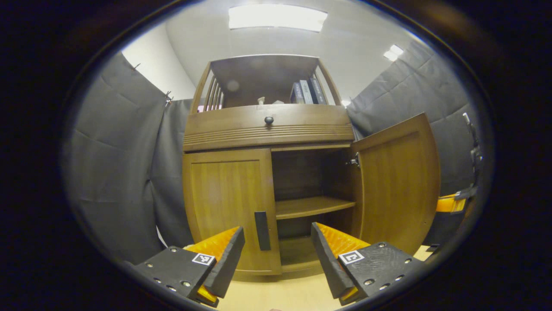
I want the one farther from the camera, pixel 334,249 or pixel 225,240.
(A) pixel 225,240
(B) pixel 334,249
(A)
What distance is pixel 343,245 from the camera at?
(A) 0.045 meters
(B) 0.079 meters
(B)
